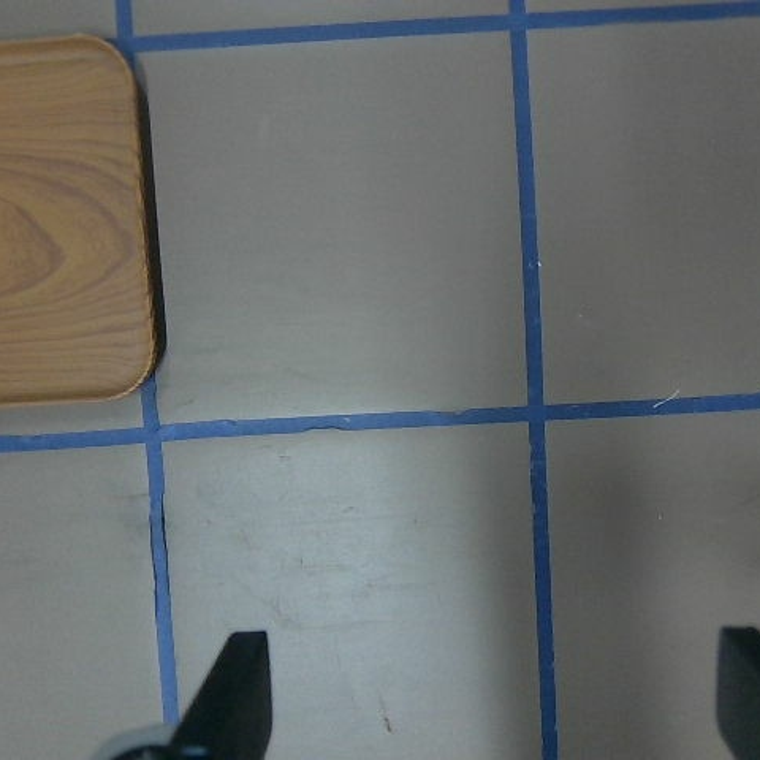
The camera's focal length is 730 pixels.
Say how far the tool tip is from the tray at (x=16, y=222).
Approximately 42.7 cm.

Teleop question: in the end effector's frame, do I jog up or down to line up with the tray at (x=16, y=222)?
Up.

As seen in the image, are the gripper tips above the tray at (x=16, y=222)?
No.

